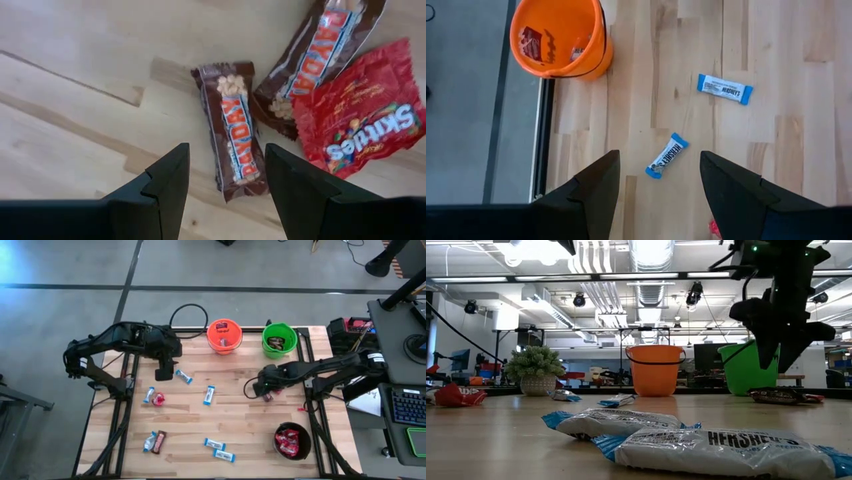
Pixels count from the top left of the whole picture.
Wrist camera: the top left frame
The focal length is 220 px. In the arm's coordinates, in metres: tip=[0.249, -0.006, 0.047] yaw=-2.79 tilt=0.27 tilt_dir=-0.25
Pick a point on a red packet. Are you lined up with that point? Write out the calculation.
Red packet: pixel (363, 130)
Going straight down, the gripper lands at: (239, 137)
Offset right in the image ≈ 0.079 m
Offset up in the image ≈ 0.005 m
Image right, in the arm's axes = (cos(yaw), sin(yaw)) = (cos(-2.79), sin(-2.79)) = (-0.939, -0.344)
Image up, in the arm's axes = (-sin(yaw), cos(yaw)) = (0.344, -0.939)
Move = offset right · image right + offset up · image up = 0.079 · (-0.939, -0.344) + 0.005 · (0.344, -0.939) = (-0.072, -0.032) m
New position = tip + move = (0.249, -0.006) + (-0.072, -0.032) = (0.177, -0.038) m
Distance to move = √((-0.072)² + (-0.032)²) = 0.079 m
Lined up (within 0.02 m)? 0.079 ≥ 0.02, so no
